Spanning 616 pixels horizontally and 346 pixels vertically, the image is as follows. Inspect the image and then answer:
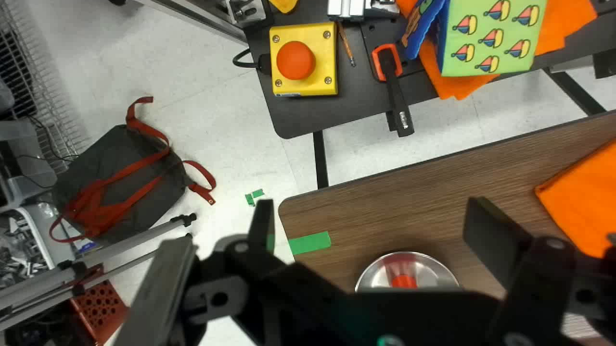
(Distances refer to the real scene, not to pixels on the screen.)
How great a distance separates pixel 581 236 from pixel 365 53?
1.175 ft

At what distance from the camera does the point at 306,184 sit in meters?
1.23

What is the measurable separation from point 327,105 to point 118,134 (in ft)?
3.13

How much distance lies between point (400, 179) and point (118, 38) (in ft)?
3.94

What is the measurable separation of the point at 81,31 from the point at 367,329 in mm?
1537

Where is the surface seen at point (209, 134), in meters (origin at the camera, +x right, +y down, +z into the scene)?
(-0.354, -0.140, 1.251)

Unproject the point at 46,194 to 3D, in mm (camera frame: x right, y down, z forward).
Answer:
(-886, 70, 1193)

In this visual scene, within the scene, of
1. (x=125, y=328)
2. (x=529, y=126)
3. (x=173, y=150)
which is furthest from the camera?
(x=173, y=150)

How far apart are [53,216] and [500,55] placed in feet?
4.53

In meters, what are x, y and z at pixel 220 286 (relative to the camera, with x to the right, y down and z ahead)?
(-0.028, 0.036, 0.112)

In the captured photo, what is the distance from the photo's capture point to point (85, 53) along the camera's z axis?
1268 mm

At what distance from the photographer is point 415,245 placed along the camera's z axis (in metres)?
0.48

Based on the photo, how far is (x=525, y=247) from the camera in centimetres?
12.2

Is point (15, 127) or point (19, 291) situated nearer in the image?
point (19, 291)

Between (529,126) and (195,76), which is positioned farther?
(195,76)

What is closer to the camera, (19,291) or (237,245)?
(237,245)

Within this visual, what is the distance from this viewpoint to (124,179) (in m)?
1.18

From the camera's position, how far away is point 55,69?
1.30 m

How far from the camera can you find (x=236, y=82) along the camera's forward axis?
1193mm

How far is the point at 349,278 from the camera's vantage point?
51.0cm

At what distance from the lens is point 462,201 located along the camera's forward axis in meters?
0.46

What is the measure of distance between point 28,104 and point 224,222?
853 millimetres

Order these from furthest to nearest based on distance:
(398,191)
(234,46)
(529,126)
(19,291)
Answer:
(234,46)
(529,126)
(19,291)
(398,191)
